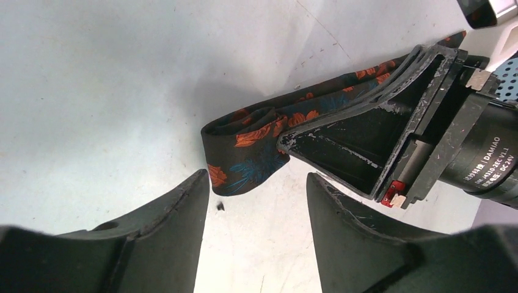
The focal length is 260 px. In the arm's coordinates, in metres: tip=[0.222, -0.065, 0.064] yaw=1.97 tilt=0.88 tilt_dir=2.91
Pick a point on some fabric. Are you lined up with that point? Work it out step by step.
Fabric: at (240, 135)
Where the gripper would land if lowered vertically: (232, 167)
Gap right in the picture ≈ 0.005 m
Gap up in the picture ≈ 0.021 m
Picture right, in the arm's axes = (cos(yaw), sin(yaw)) = (cos(1.97), sin(1.97)) = (-0.389, 0.921)
Picture up, in the arm's axes = (-sin(yaw), cos(yaw)) = (-0.921, -0.389)
Move = gap right × picture right + gap up × picture up = 0.005 × (-0.389, 0.921) + 0.021 × (-0.921, -0.389) = (-0.021, -0.004) m
Goal = tip + move = (0.222, -0.065) + (-0.021, -0.004) = (0.201, -0.069) m
Length of the move = √((-0.021)² + (-0.004)²) = 0.021 m
Lined up (within 0.02 m)? 0.021 ≥ 0.02, so no
